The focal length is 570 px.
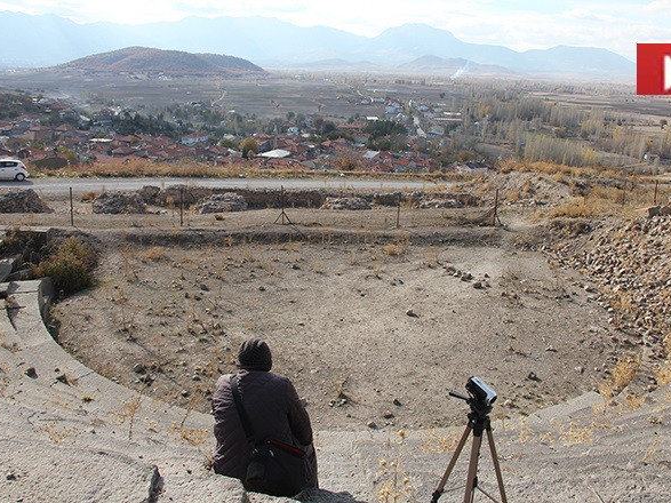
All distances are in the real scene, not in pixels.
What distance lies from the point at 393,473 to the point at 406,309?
665 centimetres

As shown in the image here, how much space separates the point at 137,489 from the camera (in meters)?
3.79

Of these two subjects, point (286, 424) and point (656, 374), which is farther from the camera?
point (656, 374)

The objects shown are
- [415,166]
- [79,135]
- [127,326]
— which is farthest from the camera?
[79,135]

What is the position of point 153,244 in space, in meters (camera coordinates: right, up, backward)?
(-4.57, 0.19, -14.37)

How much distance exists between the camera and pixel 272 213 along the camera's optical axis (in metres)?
17.4

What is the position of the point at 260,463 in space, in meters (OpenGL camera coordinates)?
(-0.55, -1.56, -4.18)

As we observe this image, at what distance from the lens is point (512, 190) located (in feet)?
67.9

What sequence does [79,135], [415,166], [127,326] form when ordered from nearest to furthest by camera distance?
1. [127,326]
2. [415,166]
3. [79,135]

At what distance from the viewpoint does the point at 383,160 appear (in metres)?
39.0

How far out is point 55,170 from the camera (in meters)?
25.2

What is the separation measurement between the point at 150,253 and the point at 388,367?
6988mm

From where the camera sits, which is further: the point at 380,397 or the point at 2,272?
the point at 2,272

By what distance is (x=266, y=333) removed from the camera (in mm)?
10380

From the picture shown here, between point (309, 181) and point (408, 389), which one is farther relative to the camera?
point (309, 181)

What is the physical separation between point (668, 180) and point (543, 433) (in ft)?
88.0

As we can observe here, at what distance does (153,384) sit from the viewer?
337 inches

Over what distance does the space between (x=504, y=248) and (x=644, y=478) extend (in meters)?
11.0

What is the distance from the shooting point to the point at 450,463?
4.15 metres

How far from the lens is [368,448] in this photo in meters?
6.06

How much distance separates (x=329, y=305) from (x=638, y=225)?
8.62 metres

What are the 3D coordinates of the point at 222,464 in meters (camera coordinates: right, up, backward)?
(-0.87, -1.65, -4.41)

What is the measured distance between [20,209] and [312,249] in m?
9.44
